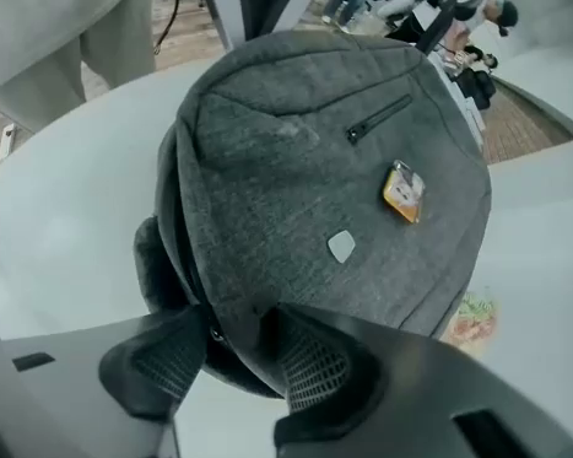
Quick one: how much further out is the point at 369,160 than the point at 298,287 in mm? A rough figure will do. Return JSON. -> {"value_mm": 40}
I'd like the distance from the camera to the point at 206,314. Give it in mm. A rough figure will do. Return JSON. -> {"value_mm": 84}
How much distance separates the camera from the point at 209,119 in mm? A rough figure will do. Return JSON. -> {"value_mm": 88}
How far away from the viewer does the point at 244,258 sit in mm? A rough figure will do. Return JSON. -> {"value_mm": 102}
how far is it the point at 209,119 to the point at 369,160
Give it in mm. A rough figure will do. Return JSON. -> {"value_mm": 143}
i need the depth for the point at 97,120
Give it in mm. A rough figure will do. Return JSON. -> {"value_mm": 86}
